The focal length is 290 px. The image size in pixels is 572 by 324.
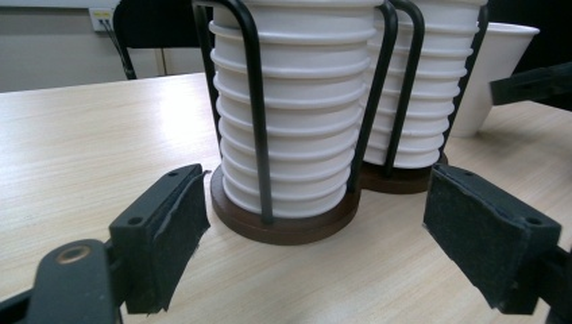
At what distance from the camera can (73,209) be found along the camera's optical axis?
0.193 meters

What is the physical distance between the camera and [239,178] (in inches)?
6.92

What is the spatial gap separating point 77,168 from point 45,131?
93 millimetres

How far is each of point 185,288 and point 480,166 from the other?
266 mm

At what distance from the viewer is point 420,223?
19.8 cm

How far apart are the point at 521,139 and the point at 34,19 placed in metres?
1.558

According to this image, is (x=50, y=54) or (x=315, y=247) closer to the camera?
(x=315, y=247)

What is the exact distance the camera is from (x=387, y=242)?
0.182 m

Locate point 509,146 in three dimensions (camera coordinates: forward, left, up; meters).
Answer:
(0.303, -0.235, 0.016)

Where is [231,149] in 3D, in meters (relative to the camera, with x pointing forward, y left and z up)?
(0.171, 0.031, 0.007)

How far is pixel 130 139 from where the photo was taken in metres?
0.282

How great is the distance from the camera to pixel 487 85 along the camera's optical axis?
284 millimetres

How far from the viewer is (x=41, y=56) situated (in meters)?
1.182

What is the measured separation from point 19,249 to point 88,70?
1.403m

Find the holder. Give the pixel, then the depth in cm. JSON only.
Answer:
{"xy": [300, 231], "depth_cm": 17.2}

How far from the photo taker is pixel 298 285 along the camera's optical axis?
153 millimetres

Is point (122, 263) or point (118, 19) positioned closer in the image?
point (122, 263)

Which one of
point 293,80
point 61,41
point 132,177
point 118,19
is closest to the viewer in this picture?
point 293,80
